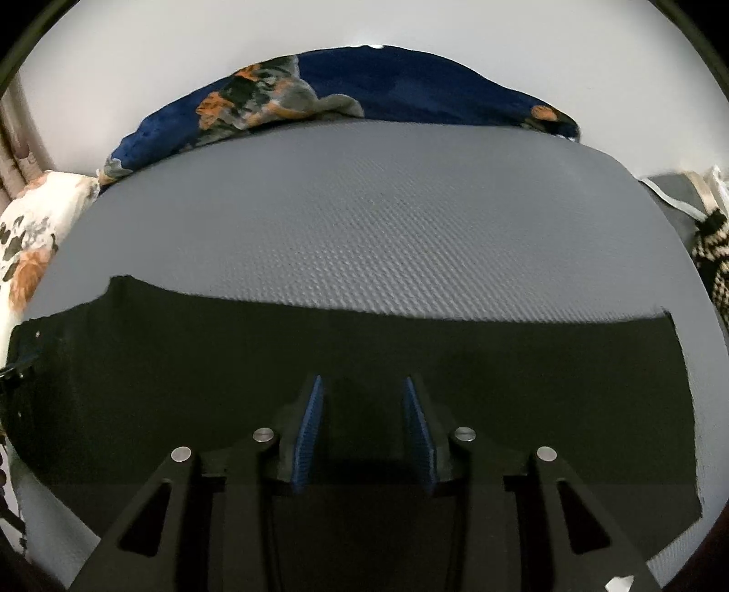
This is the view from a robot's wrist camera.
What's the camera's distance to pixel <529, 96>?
29.8 centimetres.
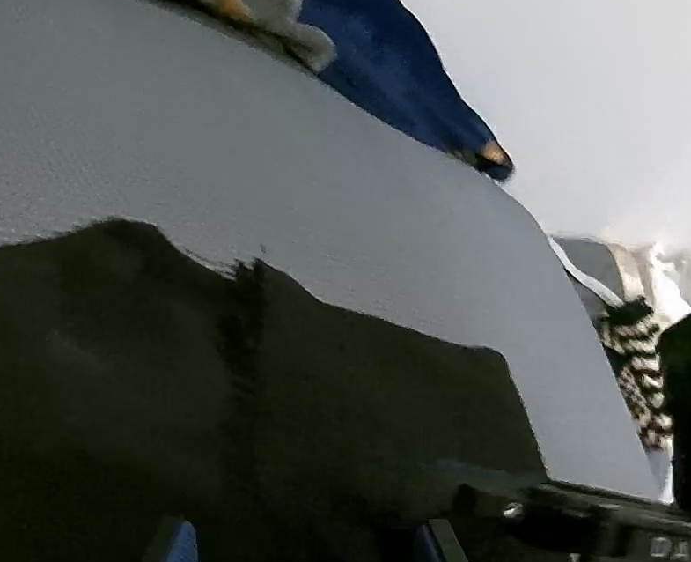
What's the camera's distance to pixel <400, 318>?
37.2 centimetres.
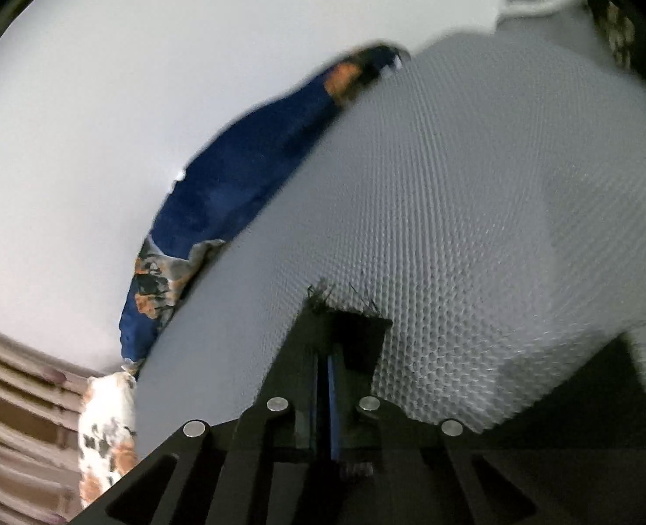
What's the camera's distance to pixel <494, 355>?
11.1 centimetres.
